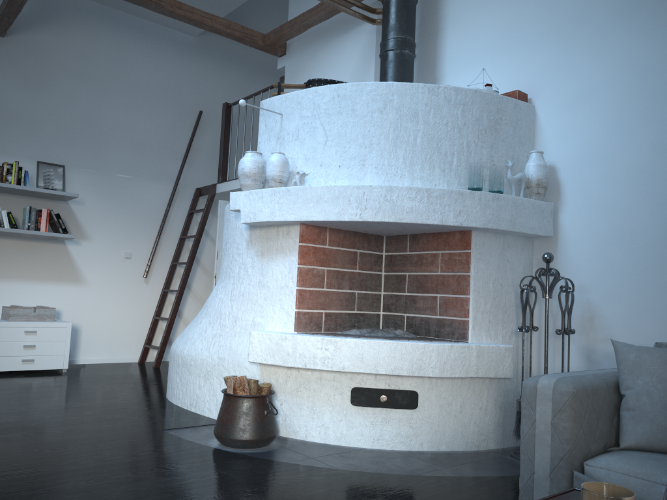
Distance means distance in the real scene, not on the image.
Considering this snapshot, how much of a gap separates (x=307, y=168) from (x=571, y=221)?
176cm

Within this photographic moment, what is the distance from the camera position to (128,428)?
145 inches

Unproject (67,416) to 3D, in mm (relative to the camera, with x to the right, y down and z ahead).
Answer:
(-1817, 1136, 3944)

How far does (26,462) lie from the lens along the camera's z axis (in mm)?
2889

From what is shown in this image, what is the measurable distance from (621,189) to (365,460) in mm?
2240

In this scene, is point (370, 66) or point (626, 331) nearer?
point (626, 331)

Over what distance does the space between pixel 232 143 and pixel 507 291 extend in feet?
17.0

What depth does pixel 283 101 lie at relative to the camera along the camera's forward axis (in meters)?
4.05

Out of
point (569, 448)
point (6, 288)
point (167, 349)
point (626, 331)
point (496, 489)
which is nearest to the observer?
point (569, 448)

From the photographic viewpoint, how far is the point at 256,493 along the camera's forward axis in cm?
261

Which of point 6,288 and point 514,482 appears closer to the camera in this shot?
point 514,482

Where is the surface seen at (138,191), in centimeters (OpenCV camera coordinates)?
(-239, -72, 708)

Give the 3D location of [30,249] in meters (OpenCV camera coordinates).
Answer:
(-3.30, 0.00, 6.30)

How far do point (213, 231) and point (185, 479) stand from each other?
523 centimetres

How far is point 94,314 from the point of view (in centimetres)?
670

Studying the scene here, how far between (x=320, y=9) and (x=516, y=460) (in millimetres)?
4122

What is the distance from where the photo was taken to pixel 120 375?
585cm

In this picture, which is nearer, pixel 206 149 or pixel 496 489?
pixel 496 489

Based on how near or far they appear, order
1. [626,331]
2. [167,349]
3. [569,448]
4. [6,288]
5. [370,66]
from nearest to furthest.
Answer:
[569,448], [626,331], [370,66], [6,288], [167,349]

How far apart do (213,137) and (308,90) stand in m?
4.14

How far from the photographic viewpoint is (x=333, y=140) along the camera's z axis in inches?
149

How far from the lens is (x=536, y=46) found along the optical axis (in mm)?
4078

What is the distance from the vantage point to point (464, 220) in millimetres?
3533
